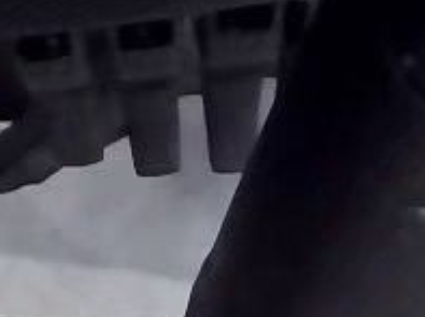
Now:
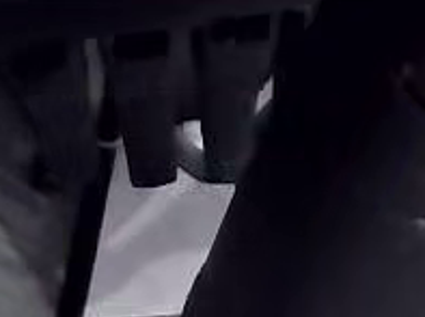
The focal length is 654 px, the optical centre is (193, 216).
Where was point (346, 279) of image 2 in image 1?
on the gripper
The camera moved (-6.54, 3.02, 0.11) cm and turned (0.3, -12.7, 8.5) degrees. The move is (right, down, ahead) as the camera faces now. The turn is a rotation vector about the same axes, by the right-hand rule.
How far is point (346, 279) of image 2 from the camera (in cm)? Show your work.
Same point in image 1: it moves with the camera, so can't triangulate
Estimated depth ≈ 5.7 cm
